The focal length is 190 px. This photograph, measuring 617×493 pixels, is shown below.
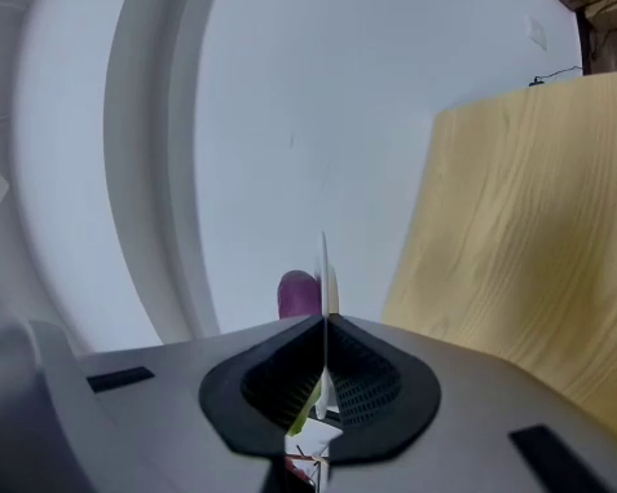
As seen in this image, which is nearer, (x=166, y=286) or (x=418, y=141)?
(x=418, y=141)

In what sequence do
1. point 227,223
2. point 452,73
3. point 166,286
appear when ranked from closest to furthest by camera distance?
point 452,73
point 227,223
point 166,286

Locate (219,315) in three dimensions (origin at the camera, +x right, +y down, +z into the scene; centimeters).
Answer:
(-34.0, 26.6, 71.5)

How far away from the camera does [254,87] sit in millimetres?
352

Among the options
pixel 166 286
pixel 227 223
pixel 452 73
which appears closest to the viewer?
pixel 452 73

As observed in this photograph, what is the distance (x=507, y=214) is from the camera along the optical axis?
0.17 meters

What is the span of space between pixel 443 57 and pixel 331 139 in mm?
337

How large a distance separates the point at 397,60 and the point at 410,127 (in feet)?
0.52

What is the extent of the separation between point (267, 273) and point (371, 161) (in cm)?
42.7

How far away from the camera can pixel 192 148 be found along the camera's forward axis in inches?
17.10

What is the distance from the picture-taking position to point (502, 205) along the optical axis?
0.17 meters

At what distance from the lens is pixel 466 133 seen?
0.24 m

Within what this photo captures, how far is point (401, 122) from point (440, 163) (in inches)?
5.06

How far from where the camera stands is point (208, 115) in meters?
0.39

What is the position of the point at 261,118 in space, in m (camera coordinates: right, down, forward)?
(-0.112, -0.288, 0.385)

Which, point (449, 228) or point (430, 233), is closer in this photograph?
point (449, 228)

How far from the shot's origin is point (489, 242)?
7.81 inches

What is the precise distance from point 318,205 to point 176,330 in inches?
29.46

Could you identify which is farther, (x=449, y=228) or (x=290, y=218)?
(x=290, y=218)

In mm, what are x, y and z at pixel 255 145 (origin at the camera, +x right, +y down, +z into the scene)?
(-129, -234, 417)

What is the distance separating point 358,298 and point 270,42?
725 millimetres

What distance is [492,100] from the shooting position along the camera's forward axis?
6.52 inches

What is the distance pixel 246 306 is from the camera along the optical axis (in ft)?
2.19
